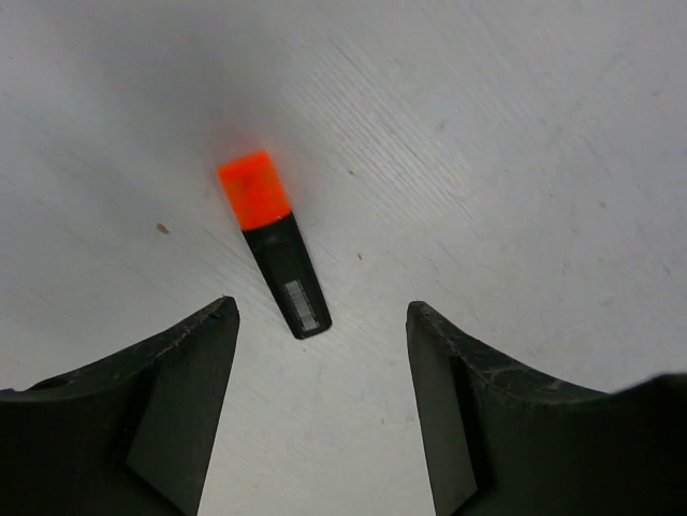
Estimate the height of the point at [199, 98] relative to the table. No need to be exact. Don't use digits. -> Zero centimetres.
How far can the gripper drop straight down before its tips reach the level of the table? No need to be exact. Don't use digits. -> Nine centimetres.
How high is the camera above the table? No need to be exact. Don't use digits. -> Twenty-two centimetres.
